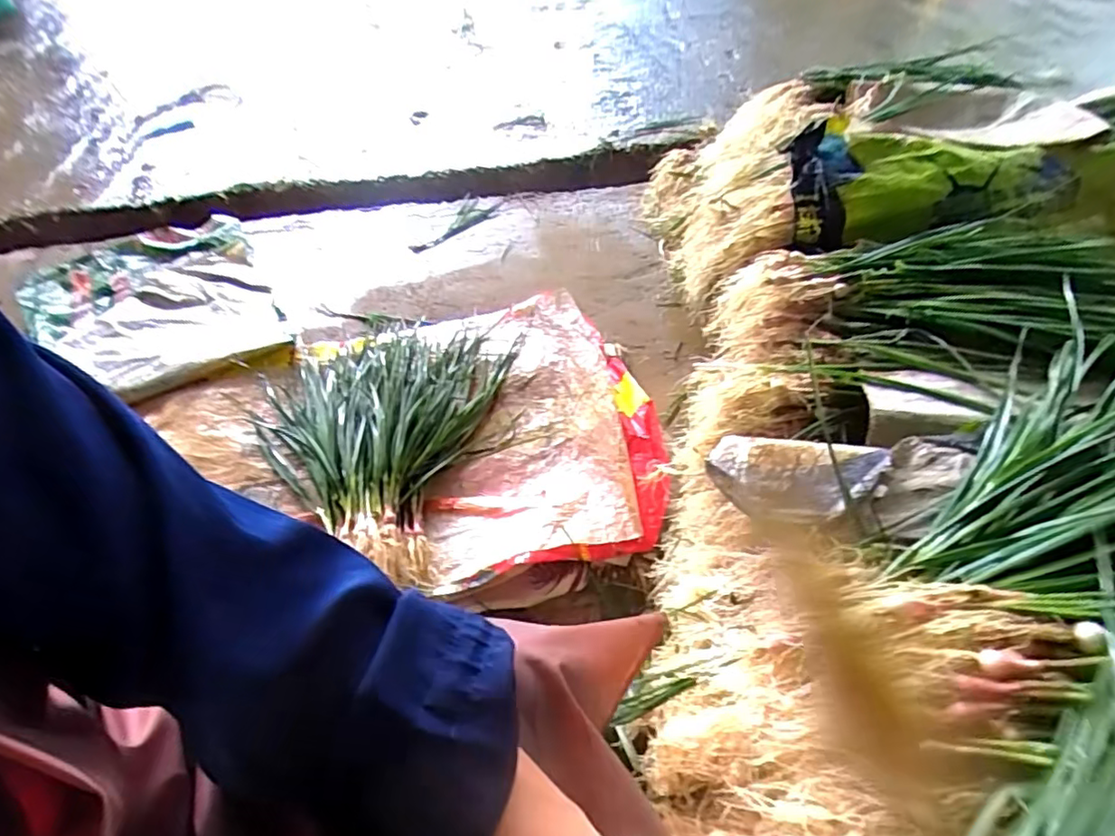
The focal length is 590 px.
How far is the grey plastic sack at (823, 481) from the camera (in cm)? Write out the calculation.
Endpoints: (705, 466), (971, 466)
True span ≈ 25.5 cm
Span in the image = 971 − 705 = 266 px
Distance from the camera = focal length × true span ÷ span in the image = 590 × 25.5 ÷ 266 = 56.6 cm
